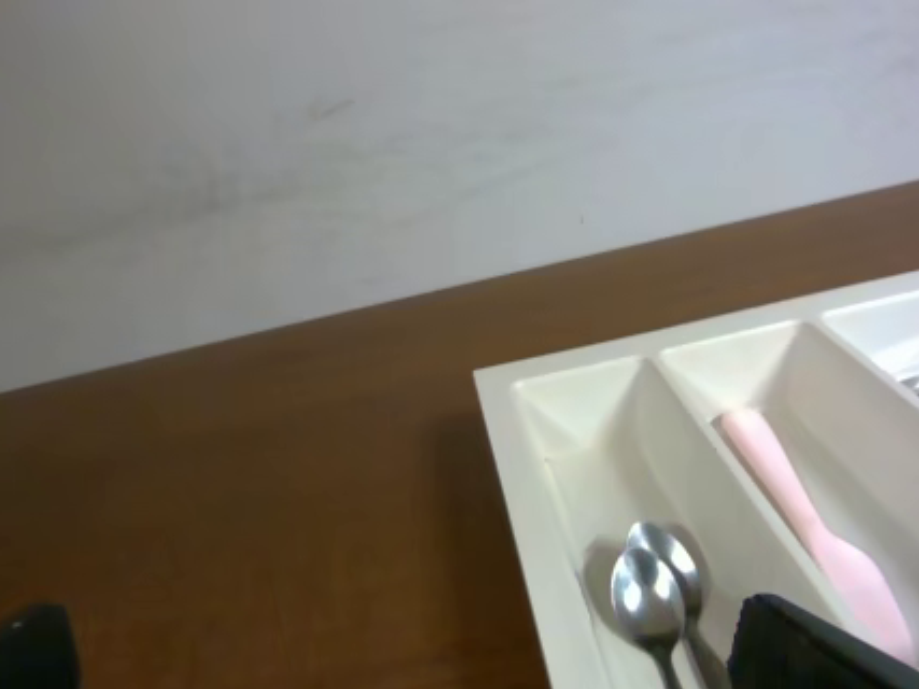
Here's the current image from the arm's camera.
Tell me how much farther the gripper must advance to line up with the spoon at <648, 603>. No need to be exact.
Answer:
14 cm
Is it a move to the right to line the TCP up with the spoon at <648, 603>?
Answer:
Yes
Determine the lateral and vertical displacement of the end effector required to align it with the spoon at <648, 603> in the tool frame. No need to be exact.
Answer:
Right by 9 cm; down by 12 cm
